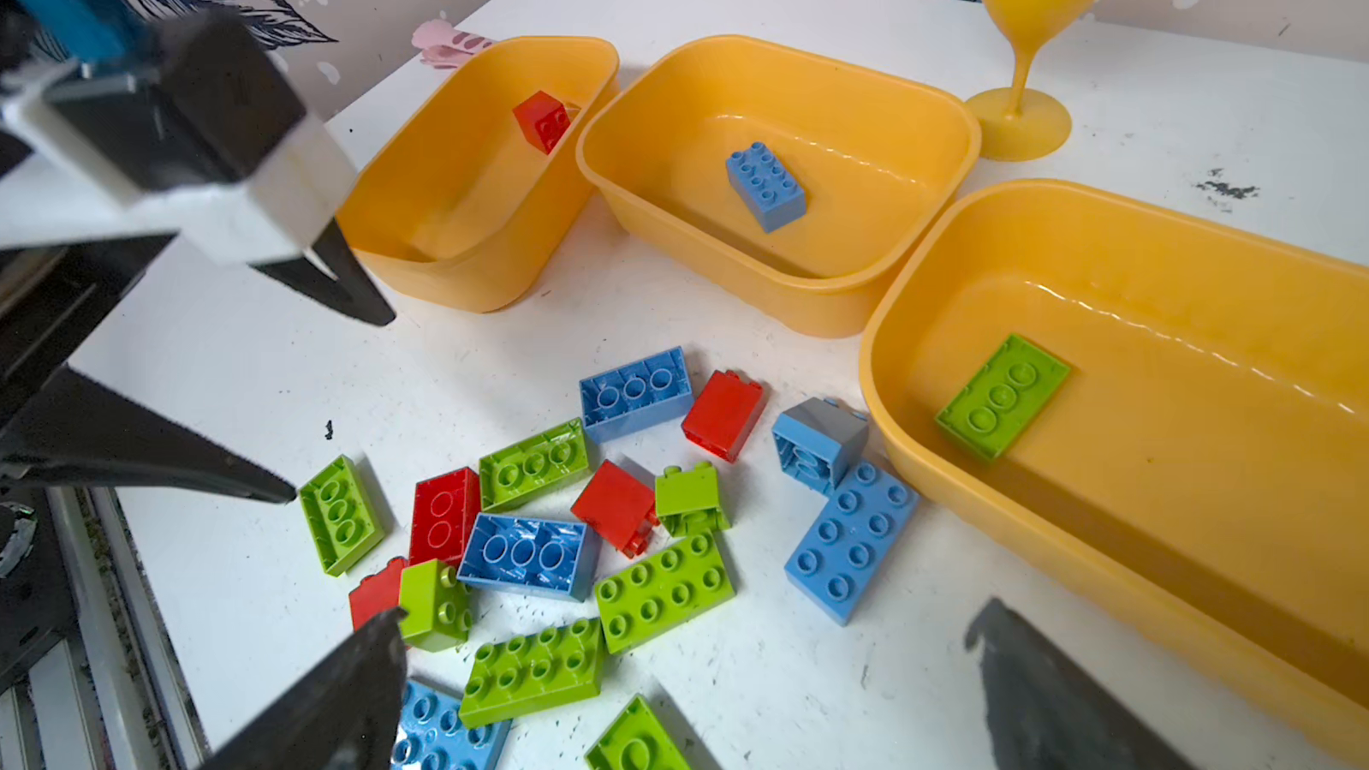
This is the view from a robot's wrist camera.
1. Which direction word would guide someone correctly about where the small red lego at (449, 494) is relative to the small green brick at (1014, 384), right or left?
Left.
2. If the photo were mistakenly rotated 180 degrees and then flipped top-to-bottom, which side of centre would the small red lego at (449, 494) be on, right or left?
Right.
